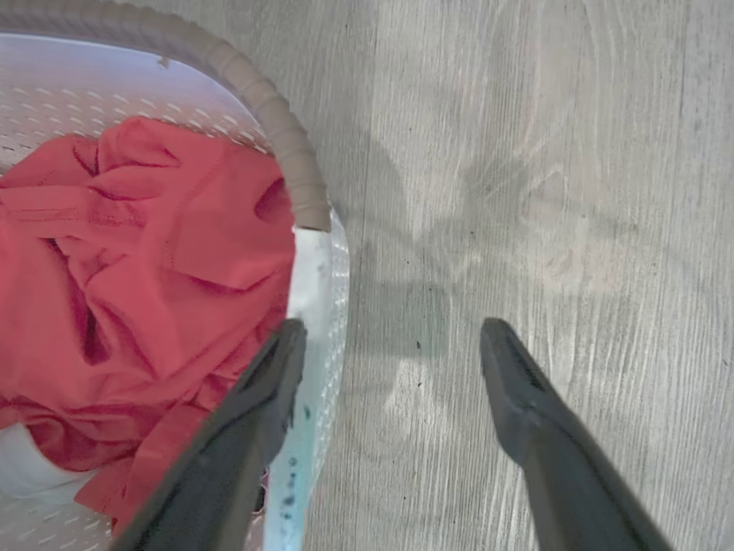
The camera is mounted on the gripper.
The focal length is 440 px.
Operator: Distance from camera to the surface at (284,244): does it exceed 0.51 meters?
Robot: no
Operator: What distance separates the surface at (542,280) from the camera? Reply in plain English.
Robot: From the lens, the surface at (542,280) is about 0.276 meters away.
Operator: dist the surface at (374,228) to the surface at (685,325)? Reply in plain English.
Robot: The Euclidean distance from the surface at (374,228) to the surface at (685,325) measures 0.208 meters.
